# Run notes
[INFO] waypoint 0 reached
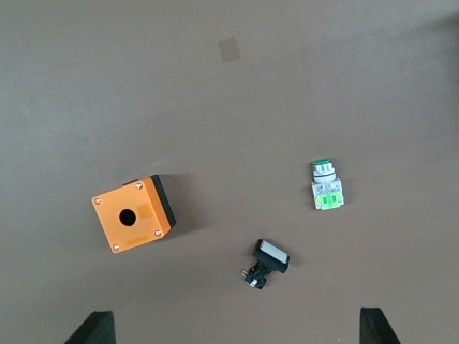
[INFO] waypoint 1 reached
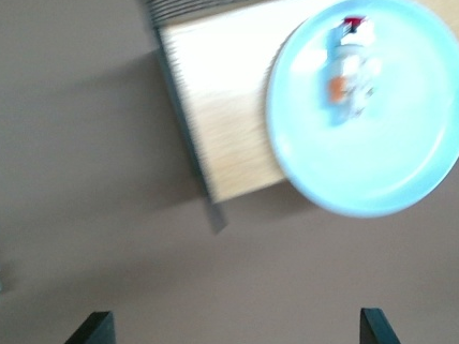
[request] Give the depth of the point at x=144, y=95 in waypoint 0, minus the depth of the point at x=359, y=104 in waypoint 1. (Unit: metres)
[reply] 0.251 metres
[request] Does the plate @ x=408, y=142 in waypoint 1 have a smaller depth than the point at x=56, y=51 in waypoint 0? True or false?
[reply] true
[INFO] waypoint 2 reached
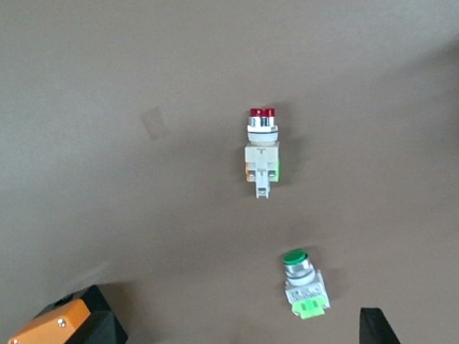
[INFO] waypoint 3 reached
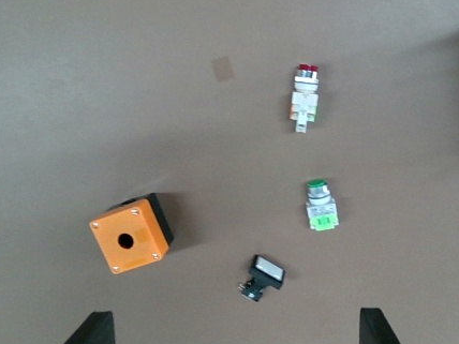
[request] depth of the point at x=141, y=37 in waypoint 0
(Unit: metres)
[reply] 0.561 metres
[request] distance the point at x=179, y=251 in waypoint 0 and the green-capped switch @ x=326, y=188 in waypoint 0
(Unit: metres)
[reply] 0.225 metres
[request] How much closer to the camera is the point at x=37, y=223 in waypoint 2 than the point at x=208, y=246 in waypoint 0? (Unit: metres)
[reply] 0.123 metres
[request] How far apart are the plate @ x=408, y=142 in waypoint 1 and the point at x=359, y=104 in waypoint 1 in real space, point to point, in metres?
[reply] 0.082 metres
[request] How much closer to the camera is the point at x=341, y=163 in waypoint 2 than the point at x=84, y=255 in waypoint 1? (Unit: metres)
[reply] 0.105 metres
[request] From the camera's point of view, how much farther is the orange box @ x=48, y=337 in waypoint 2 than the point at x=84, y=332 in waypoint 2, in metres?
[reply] 0.286 metres
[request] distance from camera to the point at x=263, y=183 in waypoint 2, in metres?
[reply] 0.387 metres
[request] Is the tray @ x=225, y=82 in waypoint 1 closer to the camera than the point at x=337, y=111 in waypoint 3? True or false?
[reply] true
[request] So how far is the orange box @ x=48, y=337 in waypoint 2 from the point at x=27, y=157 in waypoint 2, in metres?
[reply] 0.183 metres
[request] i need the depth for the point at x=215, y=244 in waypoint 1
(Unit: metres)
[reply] 0.526 metres
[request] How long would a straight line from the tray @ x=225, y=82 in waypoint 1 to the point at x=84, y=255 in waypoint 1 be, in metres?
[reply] 0.291 metres
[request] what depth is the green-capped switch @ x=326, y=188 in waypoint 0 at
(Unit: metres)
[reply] 0.531 metres
